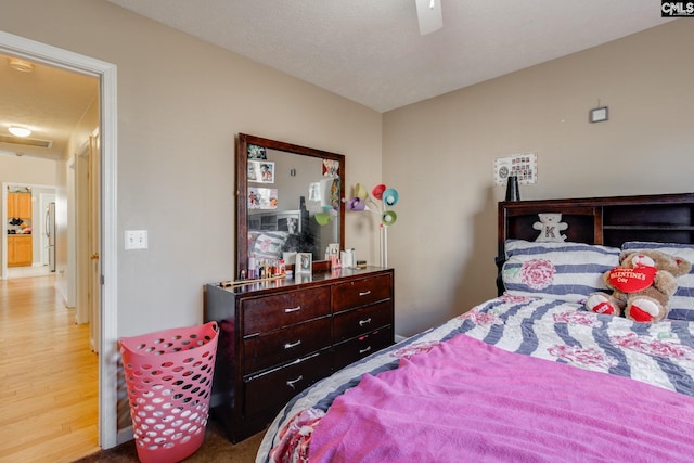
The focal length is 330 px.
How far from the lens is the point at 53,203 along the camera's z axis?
8.00 metres

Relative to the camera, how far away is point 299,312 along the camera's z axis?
7.02 feet

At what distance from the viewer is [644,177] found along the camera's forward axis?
208cm

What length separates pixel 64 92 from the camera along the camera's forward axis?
2895mm

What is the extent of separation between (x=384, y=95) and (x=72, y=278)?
14.9ft

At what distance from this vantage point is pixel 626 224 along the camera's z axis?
209 cm

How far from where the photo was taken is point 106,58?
70.9 inches

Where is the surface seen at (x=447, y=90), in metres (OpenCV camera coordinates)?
(0.90, -1.26, 2.94)

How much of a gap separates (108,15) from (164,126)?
2.01 ft

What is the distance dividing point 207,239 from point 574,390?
206 centimetres

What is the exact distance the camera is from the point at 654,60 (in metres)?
2.04

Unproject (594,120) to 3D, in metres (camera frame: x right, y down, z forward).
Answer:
(1.69, -0.76, 2.25)

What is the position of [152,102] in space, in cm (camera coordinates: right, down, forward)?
(-116, -77, 196)

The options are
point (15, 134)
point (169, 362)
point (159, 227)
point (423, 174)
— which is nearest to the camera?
point (169, 362)

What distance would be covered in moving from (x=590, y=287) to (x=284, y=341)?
5.90ft

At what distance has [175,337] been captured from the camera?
6.54ft

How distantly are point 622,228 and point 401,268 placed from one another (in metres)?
1.80

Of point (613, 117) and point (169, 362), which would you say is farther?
point (613, 117)

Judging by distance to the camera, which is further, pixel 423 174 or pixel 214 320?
pixel 423 174

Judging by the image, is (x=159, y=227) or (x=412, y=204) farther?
(x=412, y=204)

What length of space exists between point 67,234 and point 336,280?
159 inches

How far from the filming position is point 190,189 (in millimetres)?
2111

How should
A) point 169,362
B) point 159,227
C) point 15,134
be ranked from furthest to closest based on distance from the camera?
point 15,134, point 159,227, point 169,362
